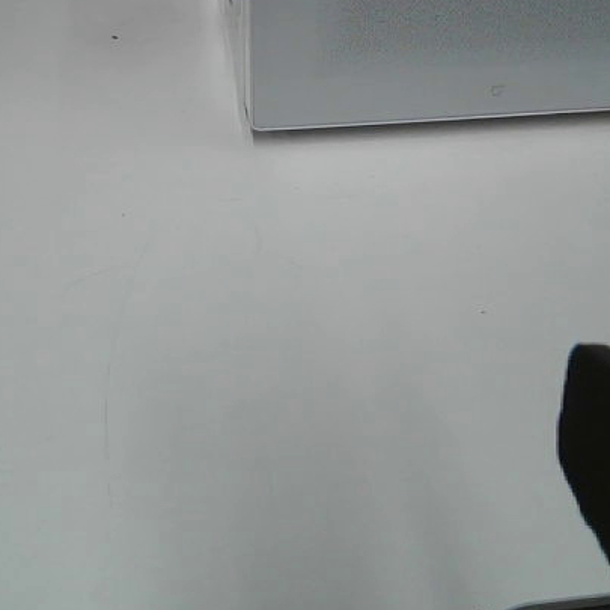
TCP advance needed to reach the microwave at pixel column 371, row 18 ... 37.8 centimetres
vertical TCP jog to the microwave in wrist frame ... 4.0 centimetres up
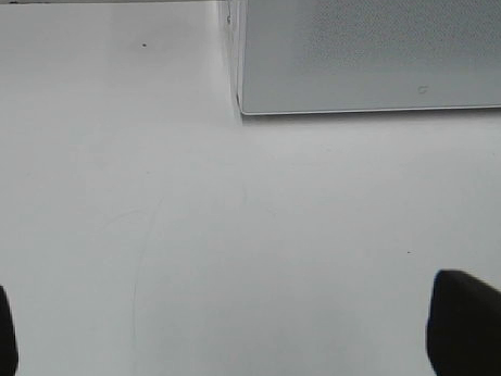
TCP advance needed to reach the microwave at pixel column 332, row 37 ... 39.6 centimetres
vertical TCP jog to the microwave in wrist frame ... 3.7 centimetres up
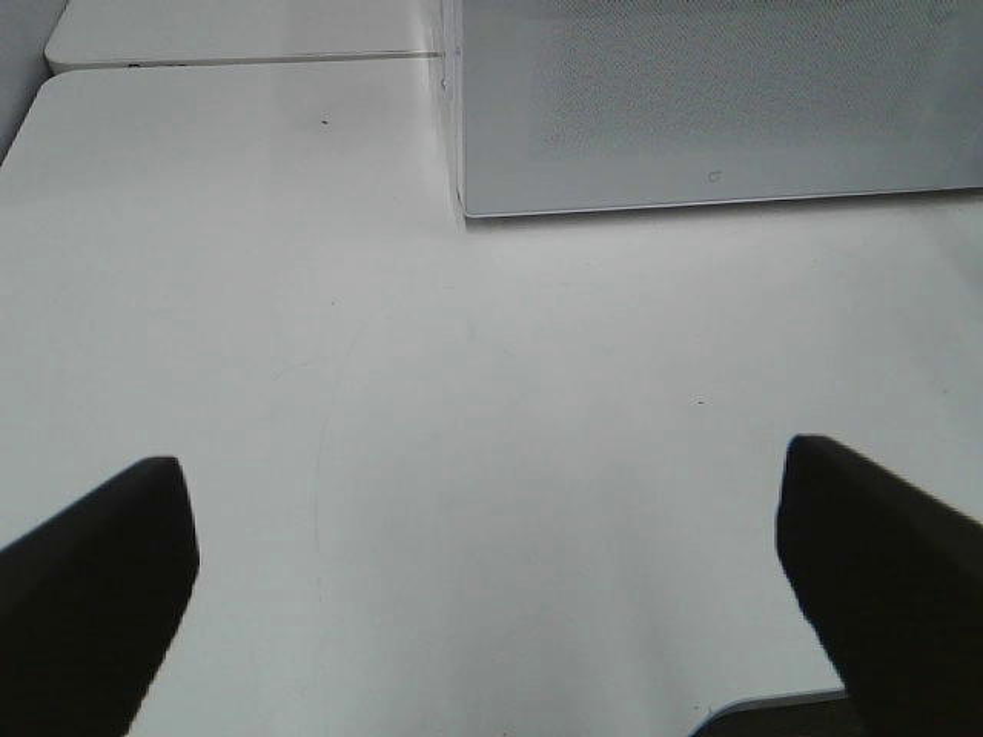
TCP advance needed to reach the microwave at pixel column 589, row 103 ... 37.8 centimetres
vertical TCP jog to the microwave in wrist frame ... 4.0 centimetres up
